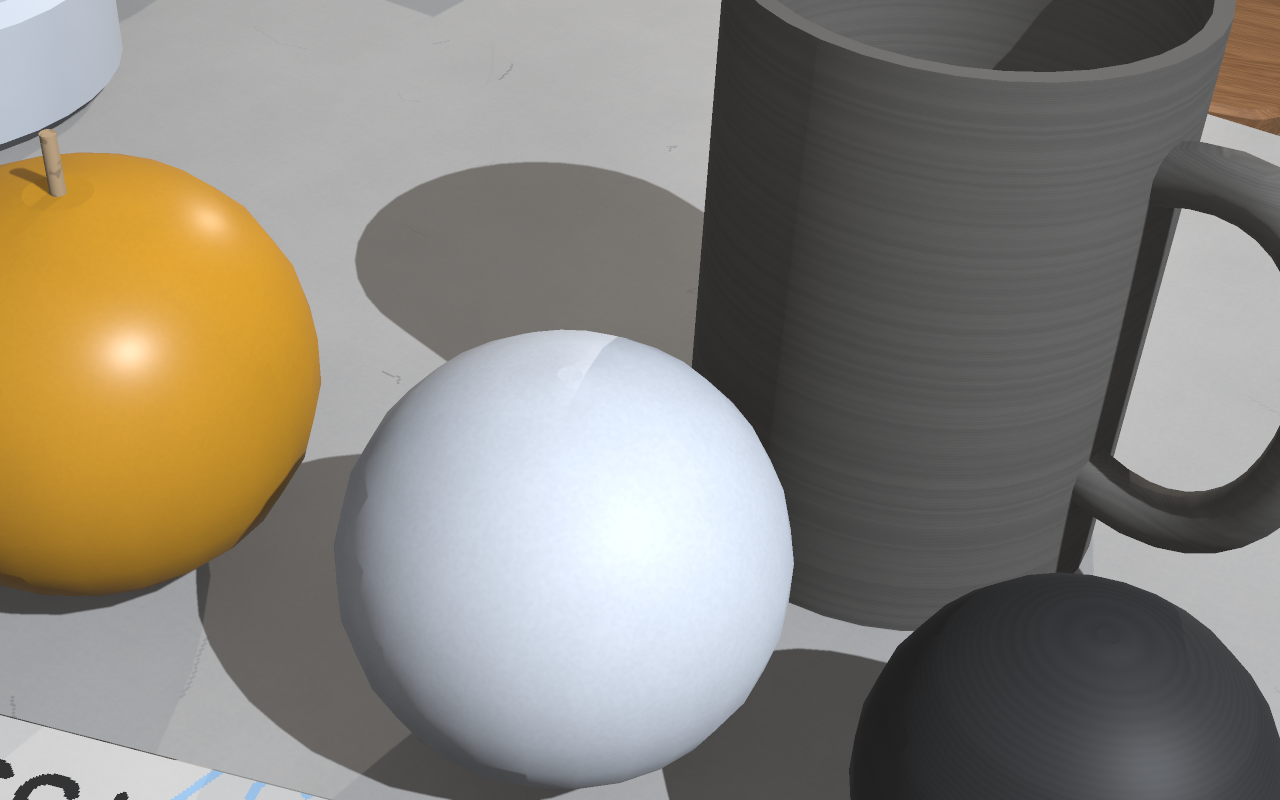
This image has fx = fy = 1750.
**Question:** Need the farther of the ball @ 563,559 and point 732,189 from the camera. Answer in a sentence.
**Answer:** My answer is point 732,189.

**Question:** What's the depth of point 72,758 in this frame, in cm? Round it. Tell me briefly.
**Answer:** Looks like 23 cm.

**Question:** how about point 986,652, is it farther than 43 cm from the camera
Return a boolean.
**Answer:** False

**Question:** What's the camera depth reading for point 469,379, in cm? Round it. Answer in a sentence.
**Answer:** The camera is 24 cm from point 469,379.

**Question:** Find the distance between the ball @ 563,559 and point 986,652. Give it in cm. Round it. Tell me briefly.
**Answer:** roughly 5 cm

